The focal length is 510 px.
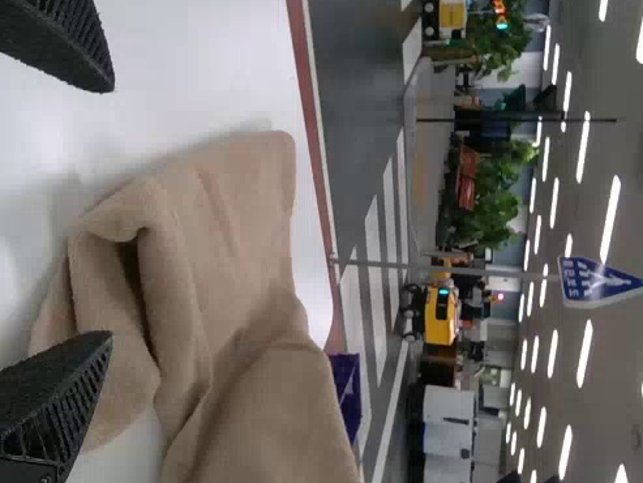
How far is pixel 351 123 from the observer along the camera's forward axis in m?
4.142

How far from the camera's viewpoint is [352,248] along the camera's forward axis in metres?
4.370

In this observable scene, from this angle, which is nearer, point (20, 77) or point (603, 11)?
point (20, 77)

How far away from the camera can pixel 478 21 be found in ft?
28.399

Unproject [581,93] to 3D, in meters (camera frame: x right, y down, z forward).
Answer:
(4.579, -2.615, 8.916)

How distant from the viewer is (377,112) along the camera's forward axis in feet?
16.689

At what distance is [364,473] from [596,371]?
3781 millimetres

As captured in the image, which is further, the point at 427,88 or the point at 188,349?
the point at 427,88

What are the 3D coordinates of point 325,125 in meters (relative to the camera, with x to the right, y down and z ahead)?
(0.026, -0.787, 3.449)

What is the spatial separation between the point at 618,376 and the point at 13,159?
23.419 feet

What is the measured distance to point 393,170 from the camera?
6079 mm

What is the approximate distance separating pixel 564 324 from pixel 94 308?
978.4cm

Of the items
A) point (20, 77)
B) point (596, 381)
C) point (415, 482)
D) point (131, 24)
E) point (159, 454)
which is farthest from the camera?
point (415, 482)

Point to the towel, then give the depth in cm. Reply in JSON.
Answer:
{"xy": [228, 242], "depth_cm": 41.2}

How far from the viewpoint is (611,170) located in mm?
6820

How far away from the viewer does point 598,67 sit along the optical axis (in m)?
7.709

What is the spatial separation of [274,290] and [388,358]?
6.268 m

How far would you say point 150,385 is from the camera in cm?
32.2
